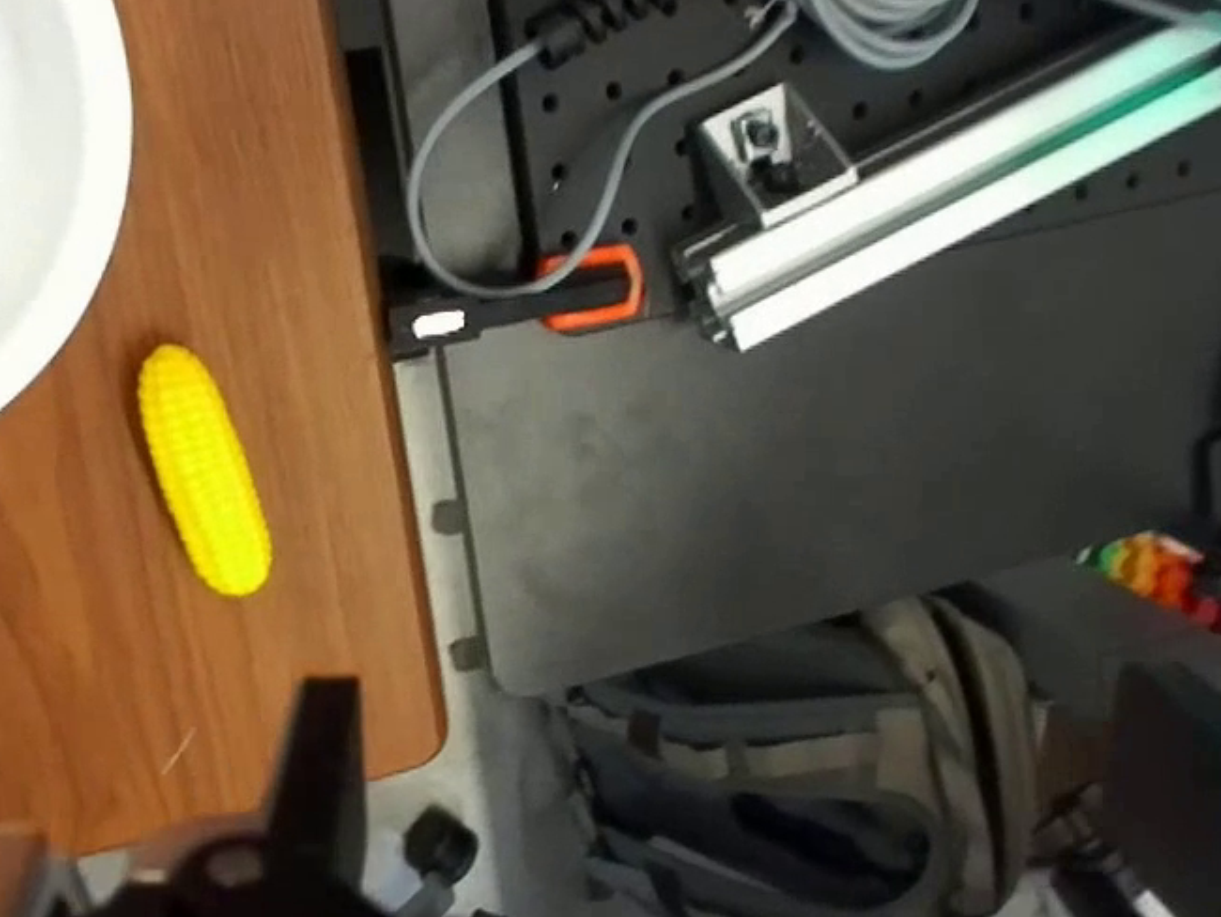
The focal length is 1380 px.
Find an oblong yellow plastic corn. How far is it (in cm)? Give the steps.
Pixel: (188, 427)
Edge pixels: (158, 350), (247, 594)
Span in the image = √((247 - 158)² + (594 - 350)²) = 260 px
Actual span ≈ 8.9 cm
Depth = focal length × actual span / span in the image = 1380 × 8.9 / 260 = 47.2 cm
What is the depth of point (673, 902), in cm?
123.1
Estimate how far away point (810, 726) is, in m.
1.056
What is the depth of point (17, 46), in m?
0.400
